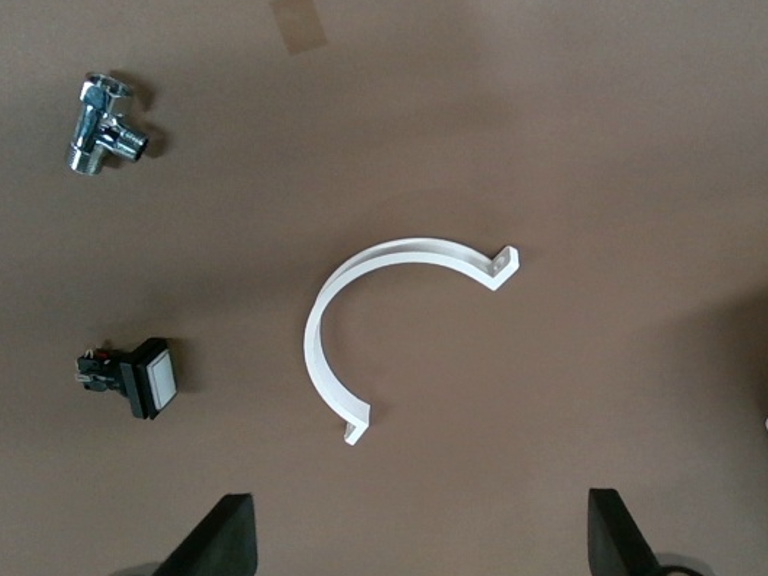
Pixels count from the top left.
### How far into the scene is the white clip at <421, 250>, counting from the camera?
Around 38.3 centimeters.

### Determine the left-right offset of the white clip at <421, 250> from the fingertips.
Left 1.6 centimeters.

